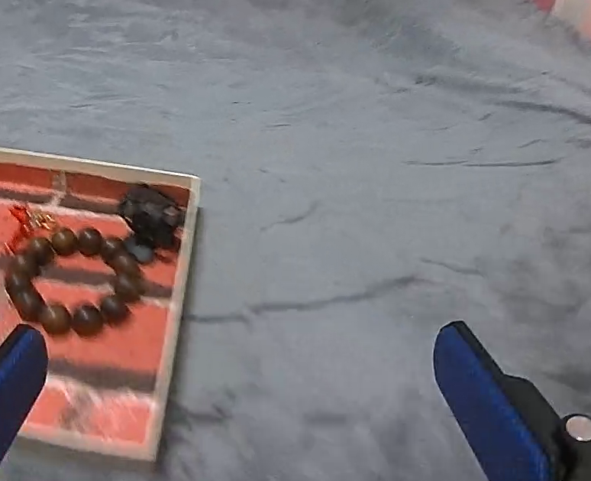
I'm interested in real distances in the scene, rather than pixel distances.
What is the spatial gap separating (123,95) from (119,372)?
1.275ft

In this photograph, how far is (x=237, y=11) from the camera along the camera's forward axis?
945 mm

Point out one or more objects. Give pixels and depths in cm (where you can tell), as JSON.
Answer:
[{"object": "grey blanket", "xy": [427, 169], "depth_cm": 50.6}, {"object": "small red charm", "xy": [23, 222], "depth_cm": 31.8}, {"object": "brown wooden bead bracelet", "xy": [72, 284]}, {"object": "black hair clip", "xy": [153, 215], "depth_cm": 31.4}]

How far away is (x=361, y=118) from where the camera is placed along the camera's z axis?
60.7 cm

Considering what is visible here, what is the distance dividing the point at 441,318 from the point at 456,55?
537 mm

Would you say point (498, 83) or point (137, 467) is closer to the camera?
point (137, 467)

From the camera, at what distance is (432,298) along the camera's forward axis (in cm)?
35.0

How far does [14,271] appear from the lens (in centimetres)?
27.4

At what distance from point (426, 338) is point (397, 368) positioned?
3.7 centimetres

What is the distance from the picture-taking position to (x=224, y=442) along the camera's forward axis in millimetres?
240

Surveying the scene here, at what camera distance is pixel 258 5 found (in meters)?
1.029

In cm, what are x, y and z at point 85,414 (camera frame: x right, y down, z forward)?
(-11.1, 9.8, 22.8)

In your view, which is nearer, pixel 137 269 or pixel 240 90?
pixel 137 269

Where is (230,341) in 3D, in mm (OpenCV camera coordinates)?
(-40, 65, 298)

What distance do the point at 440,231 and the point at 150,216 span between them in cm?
25.4

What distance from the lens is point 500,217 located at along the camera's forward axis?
0.423 m

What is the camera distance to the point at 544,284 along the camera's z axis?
352 mm

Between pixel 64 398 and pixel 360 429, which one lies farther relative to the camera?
pixel 360 429
